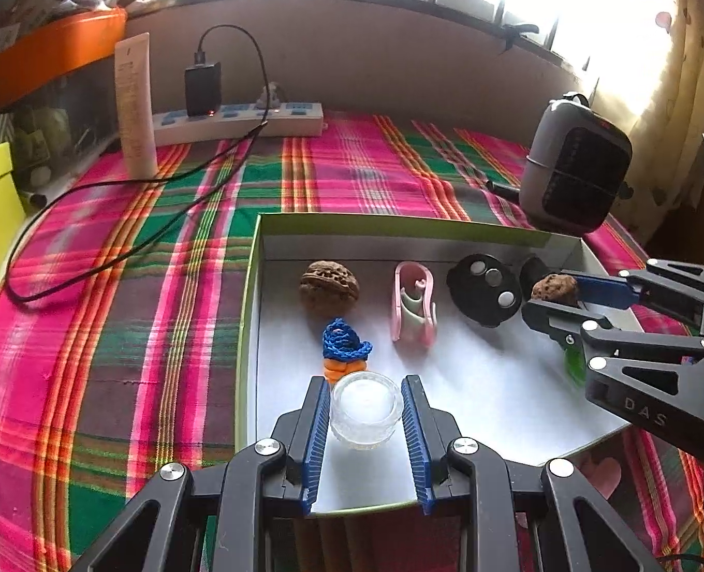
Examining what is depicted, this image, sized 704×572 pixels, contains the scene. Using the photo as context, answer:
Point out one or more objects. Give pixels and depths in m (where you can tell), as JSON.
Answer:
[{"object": "shallow box", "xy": [406, 226], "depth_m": 0.187}, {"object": "small clear jar", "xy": [364, 410]}, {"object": "small heater", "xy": [574, 180], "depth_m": 0.242}, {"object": "pink clip", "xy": [413, 309], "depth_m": 0.167}, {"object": "plaid cloth", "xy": [105, 314], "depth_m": 0.151}]

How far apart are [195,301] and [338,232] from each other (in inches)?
3.62

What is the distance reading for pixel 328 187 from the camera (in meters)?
0.27

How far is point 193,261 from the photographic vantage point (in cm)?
18.8

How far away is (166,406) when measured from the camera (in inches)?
4.86

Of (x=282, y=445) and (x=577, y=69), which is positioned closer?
(x=282, y=445)

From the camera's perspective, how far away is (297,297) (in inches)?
6.91

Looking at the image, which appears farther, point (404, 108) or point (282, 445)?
point (404, 108)

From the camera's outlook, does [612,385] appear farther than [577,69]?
No

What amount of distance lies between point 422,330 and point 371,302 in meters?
0.04

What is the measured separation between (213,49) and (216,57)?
1.6 centimetres

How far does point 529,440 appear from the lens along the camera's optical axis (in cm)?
13.0

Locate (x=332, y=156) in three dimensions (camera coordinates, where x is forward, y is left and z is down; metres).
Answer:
(0.315, 0.021, -0.136)

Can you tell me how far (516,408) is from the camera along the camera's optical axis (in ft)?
0.47

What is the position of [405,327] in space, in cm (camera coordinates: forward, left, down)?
(16.4, -2.8, 2.2)

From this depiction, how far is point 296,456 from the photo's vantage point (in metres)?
0.07

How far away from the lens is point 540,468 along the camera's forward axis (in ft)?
0.21

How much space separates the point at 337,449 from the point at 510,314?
12.1cm
